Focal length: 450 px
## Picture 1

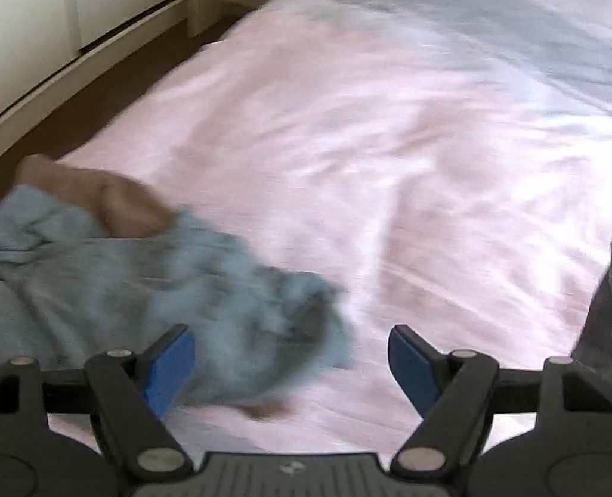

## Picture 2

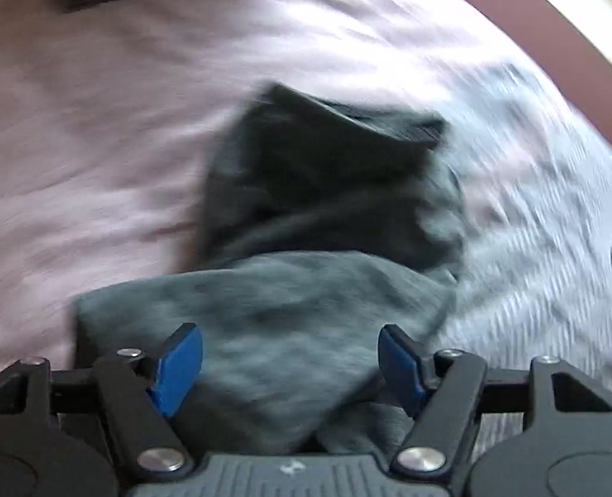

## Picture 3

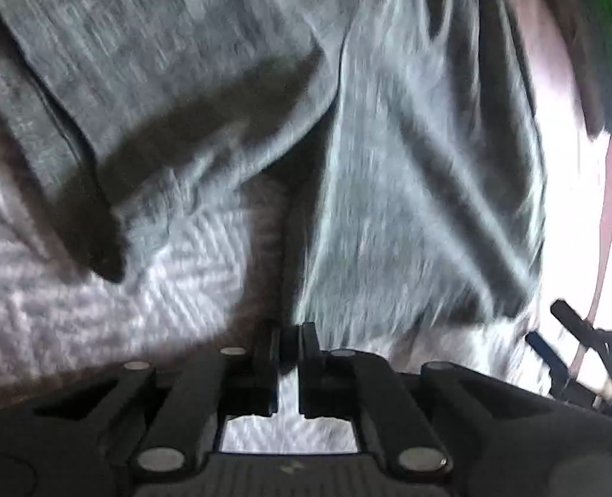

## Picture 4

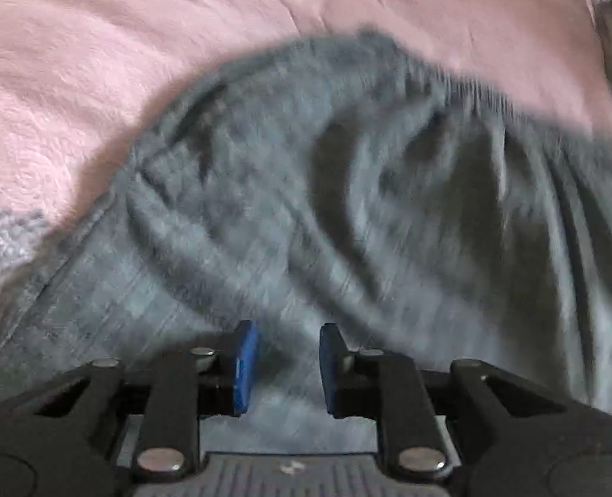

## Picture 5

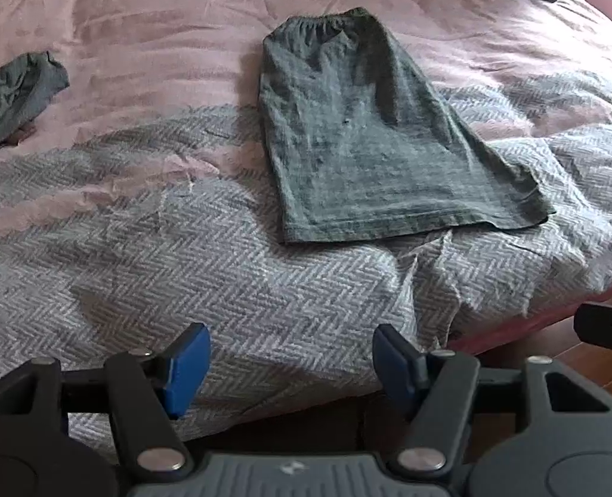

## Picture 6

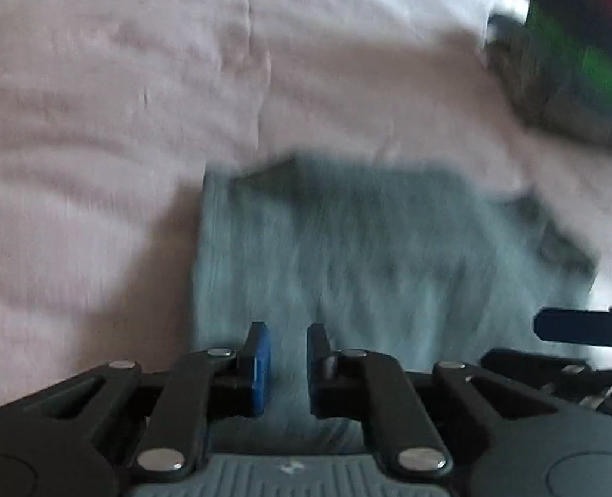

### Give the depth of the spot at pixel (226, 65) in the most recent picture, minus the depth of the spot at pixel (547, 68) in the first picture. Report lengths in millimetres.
-674 millimeters.

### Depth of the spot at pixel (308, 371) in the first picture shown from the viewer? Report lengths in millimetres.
437 millimeters.

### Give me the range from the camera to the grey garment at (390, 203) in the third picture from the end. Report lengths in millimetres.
220 millimeters.

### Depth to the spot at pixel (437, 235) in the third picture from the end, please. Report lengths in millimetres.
219 millimeters.

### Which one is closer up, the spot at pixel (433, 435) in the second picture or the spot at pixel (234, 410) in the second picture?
The spot at pixel (433, 435) in the second picture.

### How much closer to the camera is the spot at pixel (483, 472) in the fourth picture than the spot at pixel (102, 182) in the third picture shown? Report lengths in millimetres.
58 millimeters.

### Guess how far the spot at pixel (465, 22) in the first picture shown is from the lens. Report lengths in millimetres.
1066 millimeters.

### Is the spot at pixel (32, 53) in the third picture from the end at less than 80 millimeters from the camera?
No.

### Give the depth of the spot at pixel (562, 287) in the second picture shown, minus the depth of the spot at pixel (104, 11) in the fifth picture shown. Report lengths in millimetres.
-294 millimeters.

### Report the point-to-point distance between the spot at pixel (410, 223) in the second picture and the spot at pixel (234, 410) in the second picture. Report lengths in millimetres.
152 millimeters.

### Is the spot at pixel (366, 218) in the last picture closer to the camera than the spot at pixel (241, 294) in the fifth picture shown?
Yes.

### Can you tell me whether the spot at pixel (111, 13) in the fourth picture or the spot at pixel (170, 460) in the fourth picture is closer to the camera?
The spot at pixel (170, 460) in the fourth picture.

